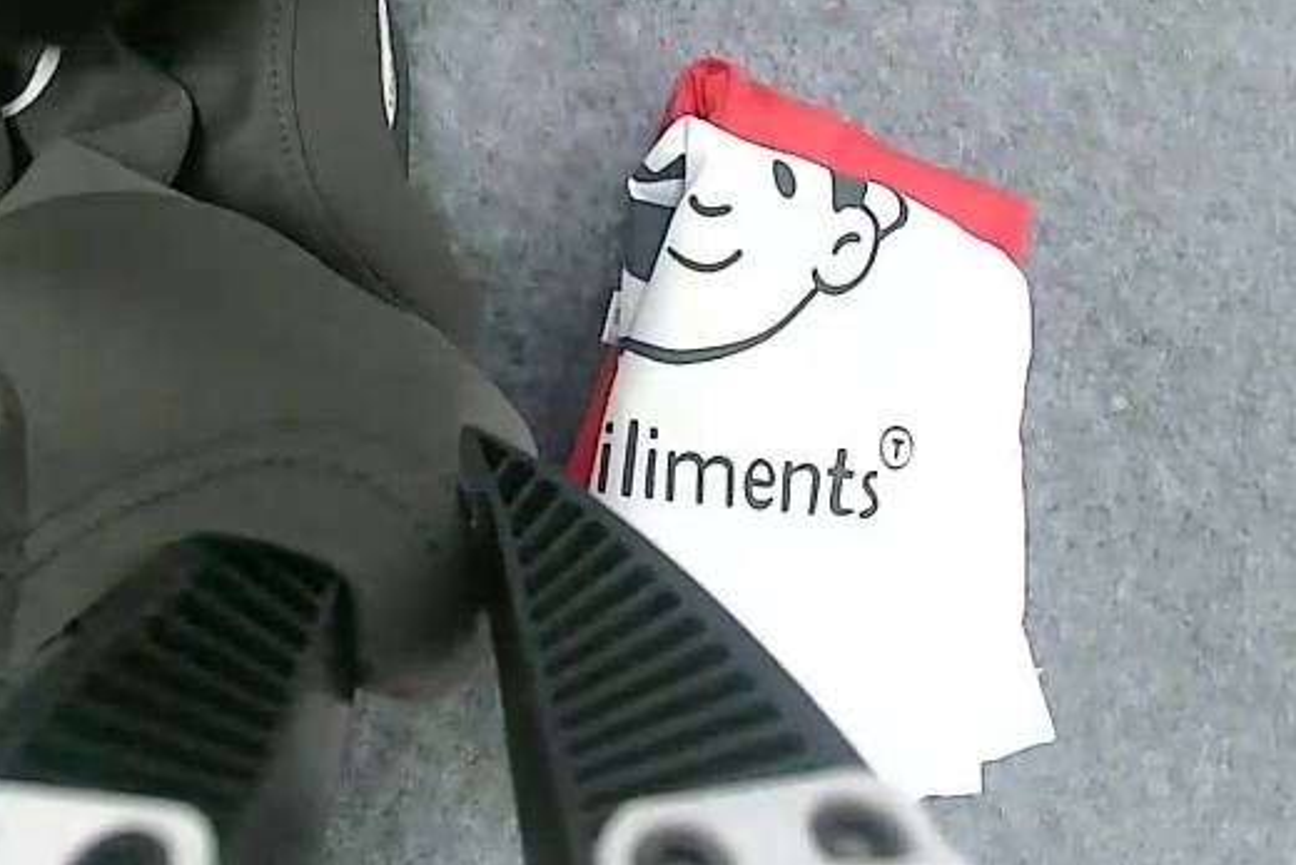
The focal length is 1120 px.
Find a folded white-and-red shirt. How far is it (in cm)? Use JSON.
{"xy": [823, 420], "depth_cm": 29.8}
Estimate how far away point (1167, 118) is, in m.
0.462
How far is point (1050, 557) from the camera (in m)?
0.393
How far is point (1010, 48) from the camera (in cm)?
42.2
